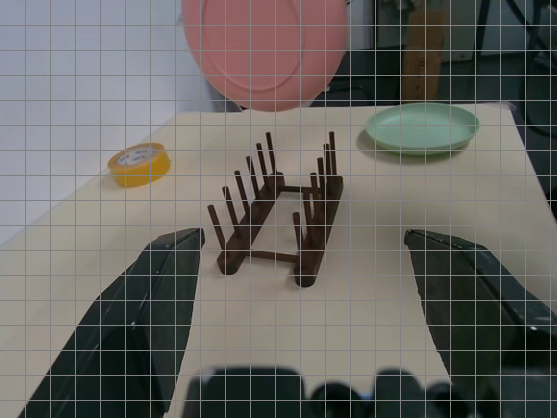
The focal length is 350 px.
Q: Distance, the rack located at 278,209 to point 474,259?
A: A straight line from the rack located at 278,209 to point 474,259 would be 427 mm long.
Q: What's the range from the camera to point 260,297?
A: The distance from the camera to point 260,297 is 373 mm.
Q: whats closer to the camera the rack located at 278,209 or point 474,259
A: Between point 474,259 and the rack located at 278,209, the nearer to the camera turns out to be point 474,259.
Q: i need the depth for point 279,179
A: The camera sees point 279,179 at a depth of 528 mm.
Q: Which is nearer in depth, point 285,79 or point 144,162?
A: Measured from the camera, the closer of point 285,79 and point 144,162 is point 285,79.
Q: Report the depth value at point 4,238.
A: Seen from the camera, point 4,238 lies at a depth of 533 mm.
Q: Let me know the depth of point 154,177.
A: The picture puts point 154,177 at a depth of 617 mm.
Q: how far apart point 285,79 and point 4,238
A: Going straight from point 285,79 to point 4,238 covers 510 mm.
